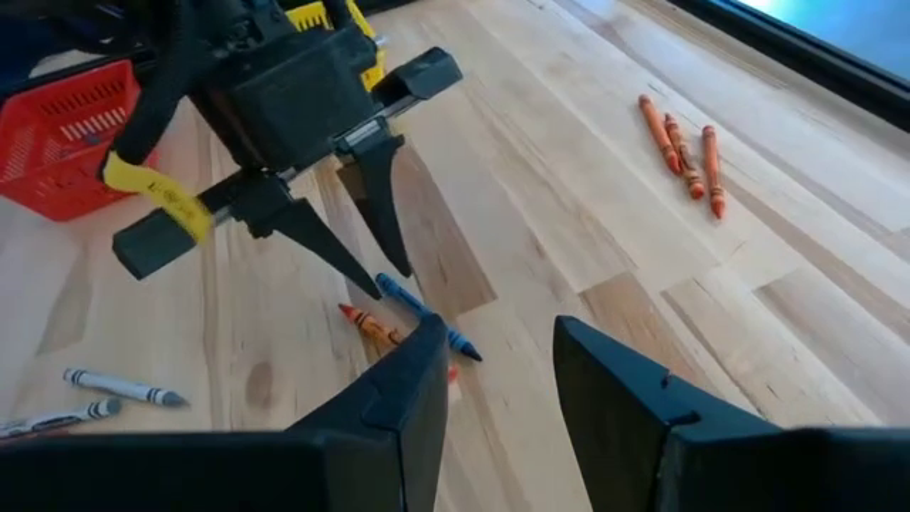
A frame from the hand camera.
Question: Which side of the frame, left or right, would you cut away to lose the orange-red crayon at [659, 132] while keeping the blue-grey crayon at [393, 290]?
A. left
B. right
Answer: B

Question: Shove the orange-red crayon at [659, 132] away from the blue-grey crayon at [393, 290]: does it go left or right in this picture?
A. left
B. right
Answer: B

